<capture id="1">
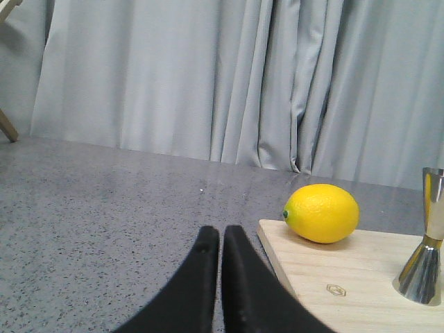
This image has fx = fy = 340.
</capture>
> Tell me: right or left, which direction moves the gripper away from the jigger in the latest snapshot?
left
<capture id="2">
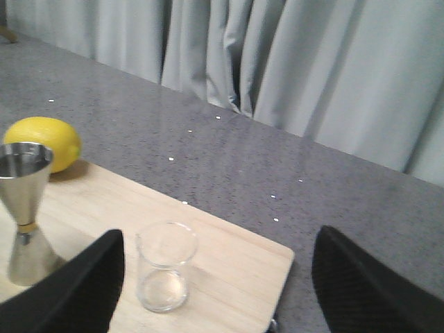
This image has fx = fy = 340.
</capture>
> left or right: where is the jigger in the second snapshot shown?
left
